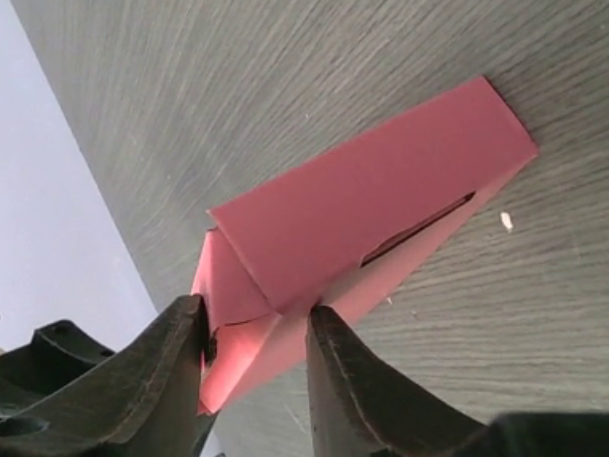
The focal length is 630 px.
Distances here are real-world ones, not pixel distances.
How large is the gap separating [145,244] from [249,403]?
0.19m

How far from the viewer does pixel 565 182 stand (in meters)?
0.15

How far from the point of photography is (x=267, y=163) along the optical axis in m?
0.29

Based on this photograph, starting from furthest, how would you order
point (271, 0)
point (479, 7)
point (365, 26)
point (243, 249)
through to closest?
point (271, 0)
point (365, 26)
point (479, 7)
point (243, 249)

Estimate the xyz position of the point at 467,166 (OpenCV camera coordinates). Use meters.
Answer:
(0.037, -0.014, 0.145)

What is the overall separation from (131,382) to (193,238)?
35.4cm

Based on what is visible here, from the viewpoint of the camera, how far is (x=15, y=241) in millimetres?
699

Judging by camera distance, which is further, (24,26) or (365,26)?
(24,26)

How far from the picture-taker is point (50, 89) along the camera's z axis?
2.433ft

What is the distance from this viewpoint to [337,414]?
93mm

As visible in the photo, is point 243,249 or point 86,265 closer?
point 243,249

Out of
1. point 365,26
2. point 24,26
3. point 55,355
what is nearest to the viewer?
point 365,26

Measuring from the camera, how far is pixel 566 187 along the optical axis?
152 mm

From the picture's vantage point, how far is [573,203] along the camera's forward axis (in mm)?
152

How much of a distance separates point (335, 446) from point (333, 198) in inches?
2.15

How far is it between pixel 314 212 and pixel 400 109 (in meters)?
0.07

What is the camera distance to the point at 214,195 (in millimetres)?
369

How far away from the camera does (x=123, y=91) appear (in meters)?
0.44

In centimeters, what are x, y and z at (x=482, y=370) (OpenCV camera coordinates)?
(5.9, 4.7, 21.1)

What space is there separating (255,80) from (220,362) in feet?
0.49

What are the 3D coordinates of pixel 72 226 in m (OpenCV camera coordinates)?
(-0.276, -0.002, 0.725)

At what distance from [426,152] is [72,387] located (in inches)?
3.60

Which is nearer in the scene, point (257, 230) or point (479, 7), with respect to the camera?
point (257, 230)
